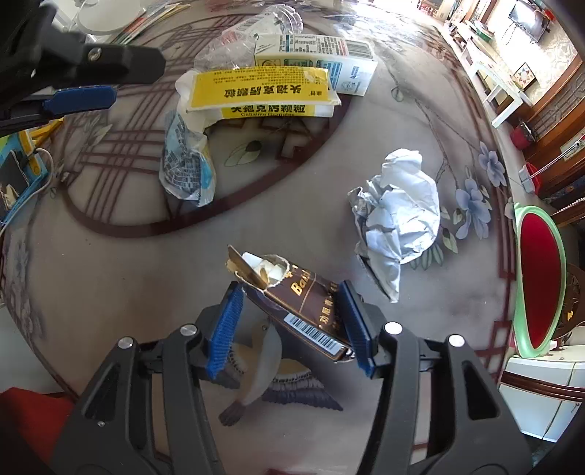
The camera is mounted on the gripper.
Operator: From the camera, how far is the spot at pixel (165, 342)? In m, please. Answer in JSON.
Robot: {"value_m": 0.065}
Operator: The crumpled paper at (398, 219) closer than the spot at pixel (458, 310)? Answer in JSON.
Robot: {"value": true}
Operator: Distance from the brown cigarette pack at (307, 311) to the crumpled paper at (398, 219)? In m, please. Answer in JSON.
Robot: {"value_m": 0.070}
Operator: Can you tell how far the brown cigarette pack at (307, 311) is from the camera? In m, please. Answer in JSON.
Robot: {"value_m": 0.103}
